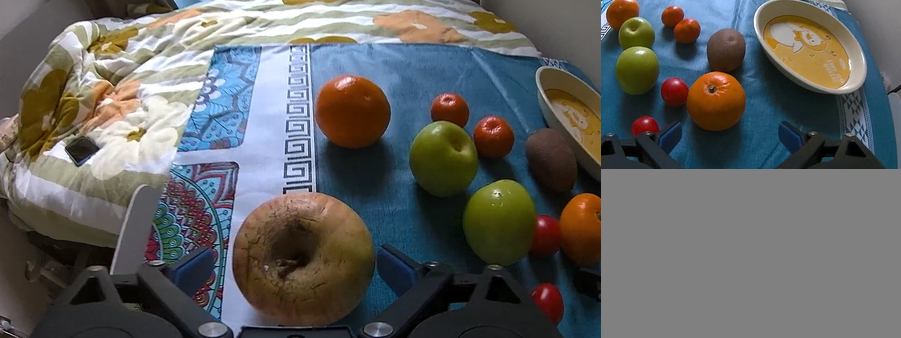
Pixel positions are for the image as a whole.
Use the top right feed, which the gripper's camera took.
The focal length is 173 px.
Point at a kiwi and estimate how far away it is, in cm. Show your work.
Location: (726, 49)
Endpoints: (706, 50), (745, 50)
Apparent size = 745 - 706 = 39 px
Actual size ~ 4.9 cm
Depth = focal length * actual size / apparent size = 173 * 4.9 / 39 = 21.7 cm
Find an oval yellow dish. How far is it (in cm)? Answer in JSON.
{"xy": [810, 44], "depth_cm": 26.3}
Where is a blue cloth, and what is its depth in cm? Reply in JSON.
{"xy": [773, 126], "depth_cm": 18.9}
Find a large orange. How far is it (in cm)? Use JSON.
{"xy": [716, 100], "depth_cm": 15.2}
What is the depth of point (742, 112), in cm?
16.5
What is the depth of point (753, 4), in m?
0.317
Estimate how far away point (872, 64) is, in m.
0.257
